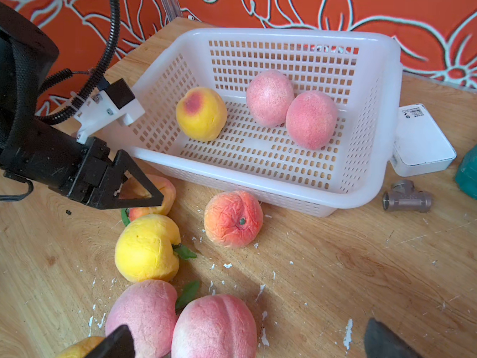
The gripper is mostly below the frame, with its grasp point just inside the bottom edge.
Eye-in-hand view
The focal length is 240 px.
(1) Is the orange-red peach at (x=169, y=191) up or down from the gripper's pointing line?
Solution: down
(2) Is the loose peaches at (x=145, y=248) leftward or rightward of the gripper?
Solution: left
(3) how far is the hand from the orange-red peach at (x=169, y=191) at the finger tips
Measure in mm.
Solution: 289mm
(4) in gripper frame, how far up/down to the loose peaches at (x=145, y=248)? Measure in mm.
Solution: down by 78mm
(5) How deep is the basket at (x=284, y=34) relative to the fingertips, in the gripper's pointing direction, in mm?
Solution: 374mm
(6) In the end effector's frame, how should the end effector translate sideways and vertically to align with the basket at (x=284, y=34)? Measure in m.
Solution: right by 0.050m, then up by 0.136m
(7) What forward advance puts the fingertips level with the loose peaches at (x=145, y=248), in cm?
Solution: 15.5cm
